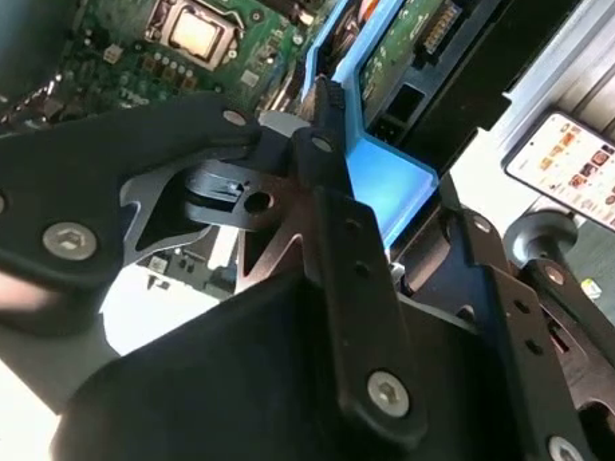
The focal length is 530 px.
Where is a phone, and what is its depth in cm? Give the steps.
Location: (566, 161)
Edges: (569, 207), (606, 140)
Apparent span = √((606 − 569)² + (207 − 140)²) = 77 px
Physical span ≈ 7.6 cm
Depth = focal length × physical span / apparent span = 530 × 7.6 / 77 = 52.3 cm
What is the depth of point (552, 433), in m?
0.069
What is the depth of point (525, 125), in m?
0.495
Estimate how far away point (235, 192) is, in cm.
10.9
